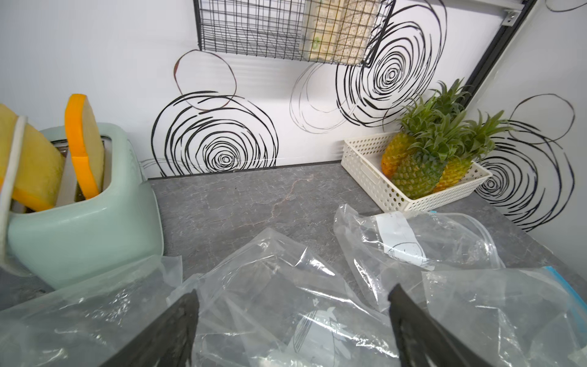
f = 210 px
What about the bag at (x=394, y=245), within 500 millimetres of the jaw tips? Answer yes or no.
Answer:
Yes
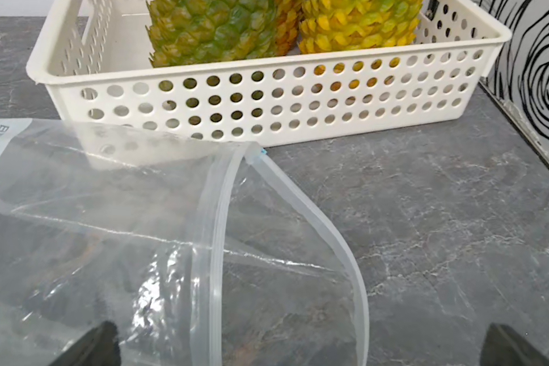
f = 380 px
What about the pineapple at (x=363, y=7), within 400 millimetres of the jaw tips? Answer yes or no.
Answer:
Yes
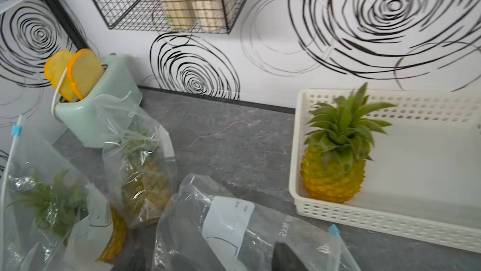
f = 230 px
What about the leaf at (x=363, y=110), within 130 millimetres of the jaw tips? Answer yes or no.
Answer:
No
